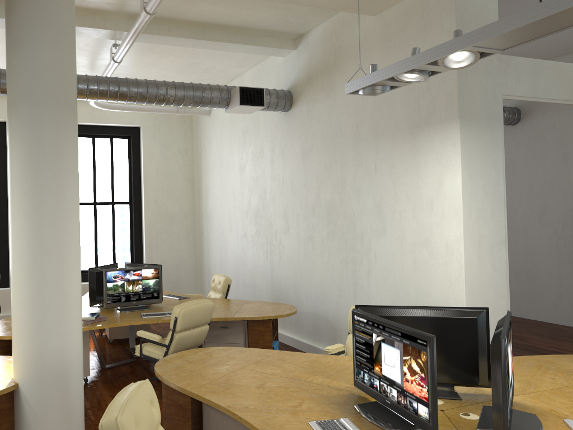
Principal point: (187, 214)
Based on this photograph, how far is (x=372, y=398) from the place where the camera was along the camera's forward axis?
314 centimetres

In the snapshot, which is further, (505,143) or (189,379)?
(505,143)

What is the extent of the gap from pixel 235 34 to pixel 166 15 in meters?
1.12

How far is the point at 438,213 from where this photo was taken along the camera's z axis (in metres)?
4.82

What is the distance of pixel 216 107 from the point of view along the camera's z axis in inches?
273

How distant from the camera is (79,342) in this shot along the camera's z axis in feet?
12.3

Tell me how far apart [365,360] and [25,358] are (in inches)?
91.6

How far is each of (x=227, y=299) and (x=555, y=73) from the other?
15.2 ft

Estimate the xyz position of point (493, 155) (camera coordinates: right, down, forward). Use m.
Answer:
(2.91, -0.56, 4.72)

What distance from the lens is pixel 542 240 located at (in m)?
8.51

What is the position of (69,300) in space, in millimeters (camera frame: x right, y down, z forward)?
(-869, 634, 3663)

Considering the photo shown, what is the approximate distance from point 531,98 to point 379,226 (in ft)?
6.29

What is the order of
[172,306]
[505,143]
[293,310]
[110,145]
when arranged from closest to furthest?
1. [293,310]
2. [172,306]
3. [505,143]
4. [110,145]

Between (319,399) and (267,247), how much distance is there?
492 centimetres

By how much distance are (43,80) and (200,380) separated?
2438 mm

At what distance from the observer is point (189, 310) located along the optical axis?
205 inches

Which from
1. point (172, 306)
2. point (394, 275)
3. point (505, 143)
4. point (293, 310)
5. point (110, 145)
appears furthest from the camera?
point (110, 145)

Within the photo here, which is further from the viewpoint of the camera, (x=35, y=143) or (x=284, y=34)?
(x=284, y=34)

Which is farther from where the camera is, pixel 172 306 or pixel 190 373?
pixel 172 306

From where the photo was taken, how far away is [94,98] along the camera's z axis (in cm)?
632

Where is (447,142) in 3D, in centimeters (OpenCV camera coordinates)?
(247, -69, 471)

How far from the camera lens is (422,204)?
16.4 ft

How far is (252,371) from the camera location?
3.75 meters
